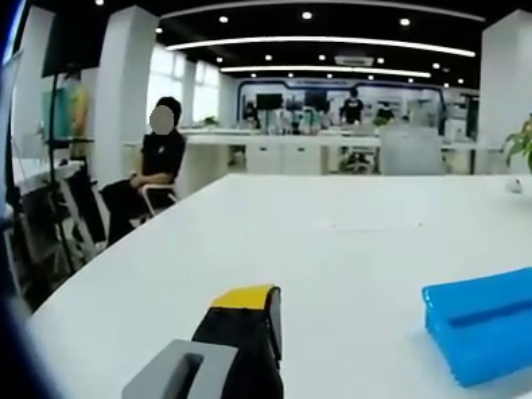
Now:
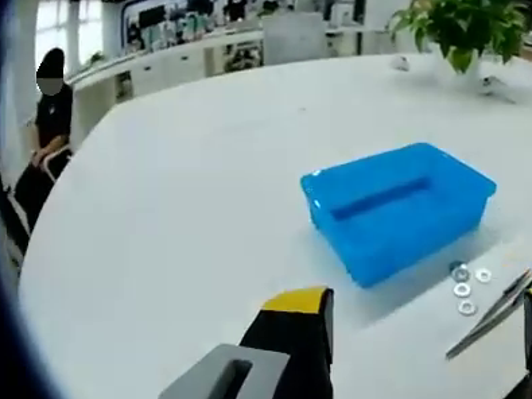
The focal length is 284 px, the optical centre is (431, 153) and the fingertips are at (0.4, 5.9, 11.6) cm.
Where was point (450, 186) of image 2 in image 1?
out of view
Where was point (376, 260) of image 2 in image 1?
[479, 365]
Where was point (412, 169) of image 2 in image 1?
[524, 290]
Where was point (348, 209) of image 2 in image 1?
[460, 321]
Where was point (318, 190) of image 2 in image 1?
[437, 301]
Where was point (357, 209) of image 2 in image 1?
[468, 321]
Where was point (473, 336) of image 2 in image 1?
out of view
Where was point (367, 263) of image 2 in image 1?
[470, 367]
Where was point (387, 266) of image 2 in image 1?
[488, 371]
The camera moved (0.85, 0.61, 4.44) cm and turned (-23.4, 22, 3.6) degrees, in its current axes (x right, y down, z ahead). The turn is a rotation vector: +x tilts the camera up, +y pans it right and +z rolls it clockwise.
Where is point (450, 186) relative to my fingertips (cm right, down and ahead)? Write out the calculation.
Same point in image 1: out of view, so can't triangulate
Depth by eye ≈ 34.1 cm
Right of the camera = (x − centre x) × depth / focal length = (450 − 431) × 34.1 / 284 = 2.3 cm
Down from the camera = (y − centre y) × depth / focal length = (186 − 153) × 34.1 / 284 = 4.0 cm
From the fingertips = (right, down, depth) − fingertips = (2.3, 4.0, 34.1) − (0.4, 5.9, 11.6) = (1.9, -1.9, 22.5) cm
If I closed now, would that point be between the fingertips? no
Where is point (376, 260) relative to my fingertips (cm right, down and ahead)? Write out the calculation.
Same point in image 1: (479, 365)
Lens distortion: too large to triangulate
Depth by eye ≈ 21.2 cm
Right of the camera ≈ -4.4 cm
Down from the camera ≈ 8.5 cm
From the fingertips = (right, down, depth) − fingertips = (-4.4, 8.5, 21.2) − (0.4, 5.9, 11.6) = (-4.8, 2.6, 9.6) cm
If I closed now, would that point be between the fingertips? no
